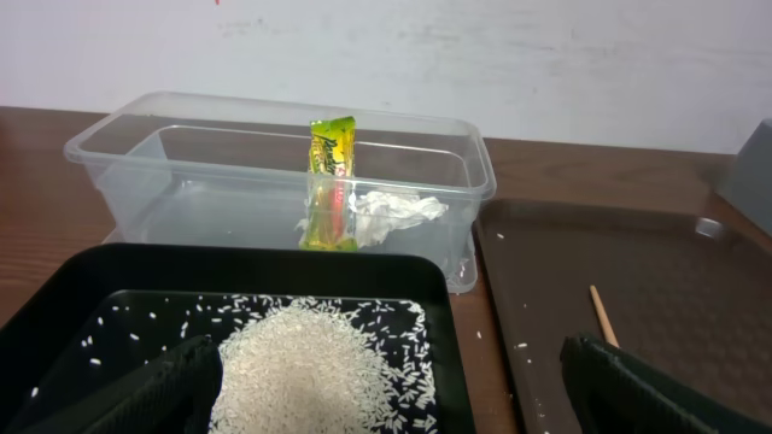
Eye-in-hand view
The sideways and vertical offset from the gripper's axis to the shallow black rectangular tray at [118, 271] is 20.6 cm left and 9.6 cm down.
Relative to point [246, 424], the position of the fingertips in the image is higher.
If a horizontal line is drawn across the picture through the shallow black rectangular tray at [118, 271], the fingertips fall below it.
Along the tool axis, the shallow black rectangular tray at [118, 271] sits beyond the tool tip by 17.7 cm.
